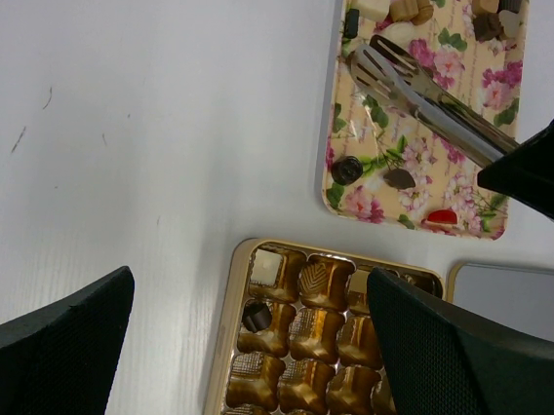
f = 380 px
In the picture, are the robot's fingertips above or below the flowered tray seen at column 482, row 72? below
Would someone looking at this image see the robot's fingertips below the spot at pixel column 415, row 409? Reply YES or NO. NO
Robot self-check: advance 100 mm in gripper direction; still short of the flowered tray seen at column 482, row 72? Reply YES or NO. YES
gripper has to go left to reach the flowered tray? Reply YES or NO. NO
